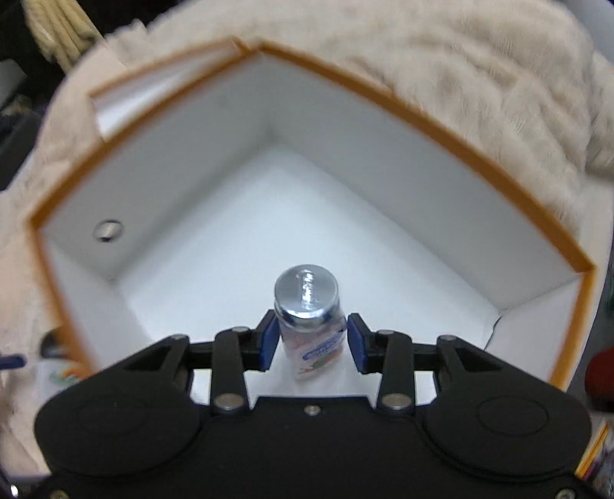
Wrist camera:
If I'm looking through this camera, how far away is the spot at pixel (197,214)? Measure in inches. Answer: about 8.9 inches
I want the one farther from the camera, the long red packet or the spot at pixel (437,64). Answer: I'd need a view that shows the long red packet, and this one doesn't.
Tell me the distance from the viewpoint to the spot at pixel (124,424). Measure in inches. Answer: about 1.5 inches
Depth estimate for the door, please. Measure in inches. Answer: I can't find the door in this picture.
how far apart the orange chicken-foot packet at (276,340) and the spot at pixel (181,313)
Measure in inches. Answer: I can't see the orange chicken-foot packet here.
